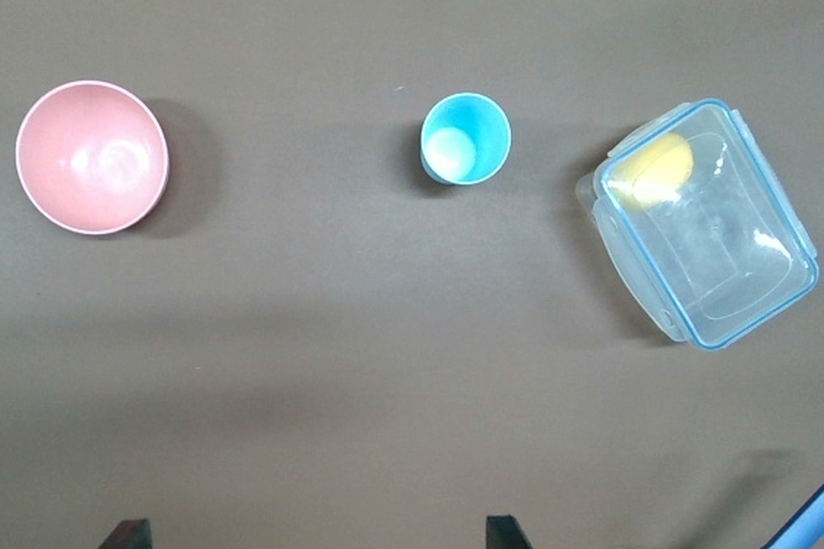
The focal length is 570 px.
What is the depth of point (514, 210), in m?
0.566
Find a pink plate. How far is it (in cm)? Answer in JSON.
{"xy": [94, 163], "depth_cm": 54.9}
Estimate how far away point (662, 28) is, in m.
0.548
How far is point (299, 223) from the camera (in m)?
0.565
